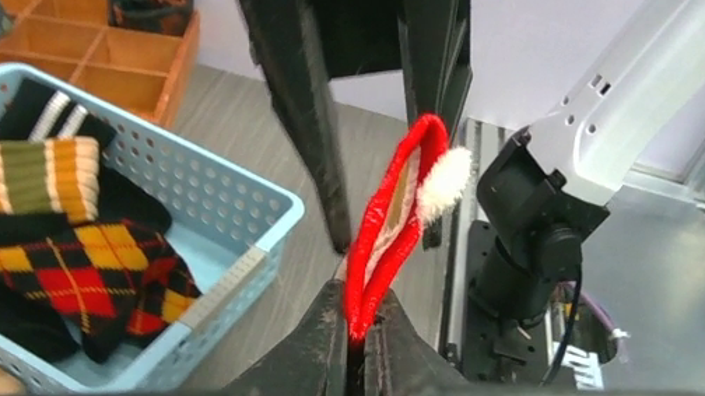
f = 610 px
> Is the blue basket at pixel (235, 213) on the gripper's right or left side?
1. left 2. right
1. left
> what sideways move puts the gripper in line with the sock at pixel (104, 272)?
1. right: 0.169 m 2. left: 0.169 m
2. left: 0.169 m
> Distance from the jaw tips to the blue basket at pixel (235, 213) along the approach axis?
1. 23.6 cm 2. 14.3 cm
1. 23.6 cm
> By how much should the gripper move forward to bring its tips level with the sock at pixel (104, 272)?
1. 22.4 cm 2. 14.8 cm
2. 14.8 cm
